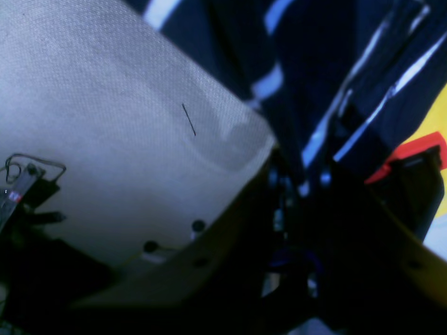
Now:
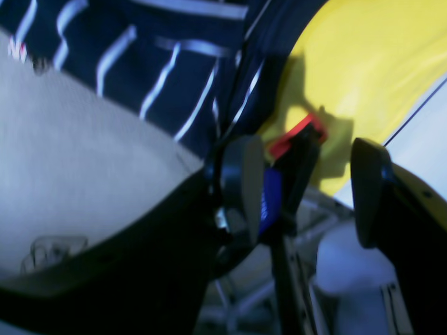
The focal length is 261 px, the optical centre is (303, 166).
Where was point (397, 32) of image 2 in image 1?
out of view
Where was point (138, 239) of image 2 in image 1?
on the gripper
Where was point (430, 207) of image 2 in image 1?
on the gripper
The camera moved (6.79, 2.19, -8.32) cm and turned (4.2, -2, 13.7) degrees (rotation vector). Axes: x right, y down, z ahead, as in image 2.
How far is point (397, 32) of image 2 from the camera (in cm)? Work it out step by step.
Same point in image 1: out of view, so can't triangulate
Depth ≈ 20.2 cm
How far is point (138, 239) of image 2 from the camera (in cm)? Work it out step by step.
Same point in image 1: it moves with the camera, so can't triangulate
Depth ≈ 6.1 cm
